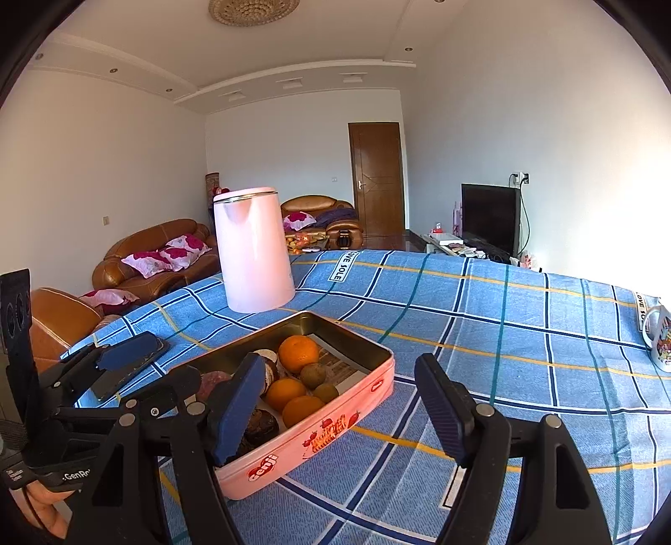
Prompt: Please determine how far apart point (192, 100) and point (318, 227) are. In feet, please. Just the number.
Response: 10.1

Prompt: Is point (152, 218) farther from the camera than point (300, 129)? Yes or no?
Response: no

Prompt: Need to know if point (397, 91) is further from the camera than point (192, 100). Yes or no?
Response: yes

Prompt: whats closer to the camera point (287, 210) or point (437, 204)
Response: point (437, 204)

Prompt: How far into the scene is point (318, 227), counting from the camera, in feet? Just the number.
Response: 11.3

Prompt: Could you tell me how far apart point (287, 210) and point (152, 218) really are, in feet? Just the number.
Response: 6.7

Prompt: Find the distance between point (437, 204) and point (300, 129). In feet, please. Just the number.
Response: 8.5

